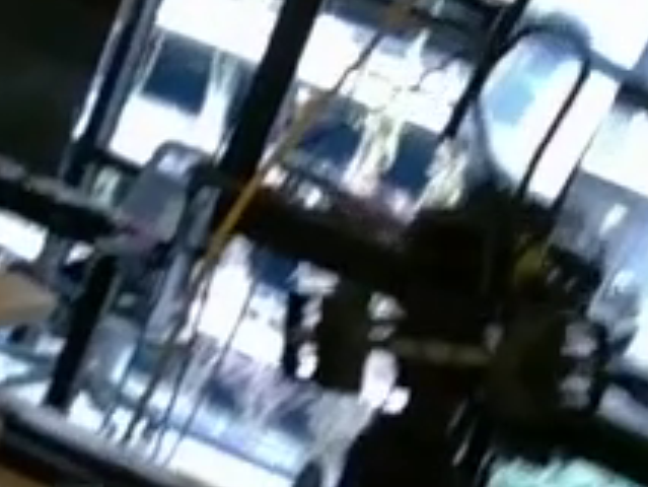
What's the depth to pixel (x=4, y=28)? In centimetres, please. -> 272.8 centimetres
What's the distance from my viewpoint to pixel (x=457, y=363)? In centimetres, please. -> 58.9 centimetres
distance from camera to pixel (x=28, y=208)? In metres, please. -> 2.300 metres
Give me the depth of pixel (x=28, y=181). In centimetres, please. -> 235.4 centimetres
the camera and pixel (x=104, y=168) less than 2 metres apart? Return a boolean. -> false
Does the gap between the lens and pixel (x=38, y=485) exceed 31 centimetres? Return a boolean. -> true
